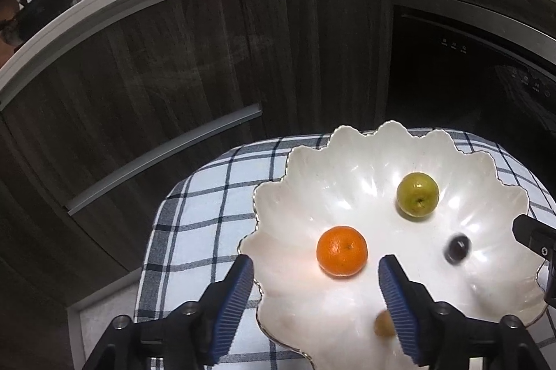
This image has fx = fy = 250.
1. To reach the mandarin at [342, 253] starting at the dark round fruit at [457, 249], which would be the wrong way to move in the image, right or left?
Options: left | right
right
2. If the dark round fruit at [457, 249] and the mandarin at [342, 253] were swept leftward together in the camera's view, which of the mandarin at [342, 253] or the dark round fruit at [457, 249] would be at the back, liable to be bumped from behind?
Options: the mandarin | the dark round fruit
the dark round fruit
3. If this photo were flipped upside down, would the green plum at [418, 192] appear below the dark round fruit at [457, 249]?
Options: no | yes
yes
